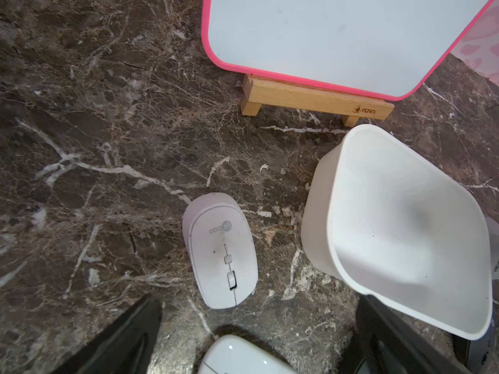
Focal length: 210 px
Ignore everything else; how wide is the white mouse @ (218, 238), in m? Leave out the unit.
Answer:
0.056
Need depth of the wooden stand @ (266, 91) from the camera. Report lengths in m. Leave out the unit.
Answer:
0.199
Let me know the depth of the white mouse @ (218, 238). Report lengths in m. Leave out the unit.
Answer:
0.179
